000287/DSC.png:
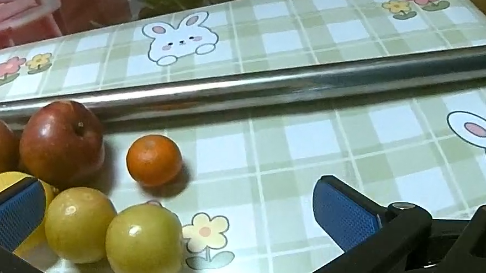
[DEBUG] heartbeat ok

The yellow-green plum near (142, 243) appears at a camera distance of 20.6 centimetres.
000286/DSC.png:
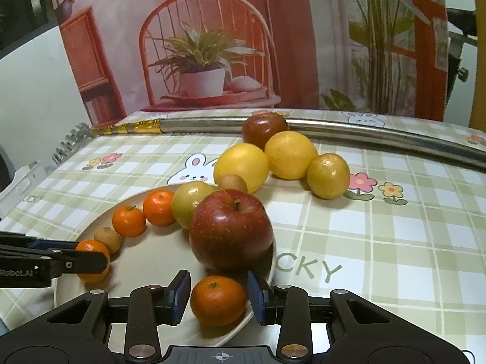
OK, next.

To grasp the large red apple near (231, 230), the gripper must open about 5.9 centimetres.
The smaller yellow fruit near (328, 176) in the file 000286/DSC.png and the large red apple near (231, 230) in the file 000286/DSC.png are 12.8 centimetres apart.
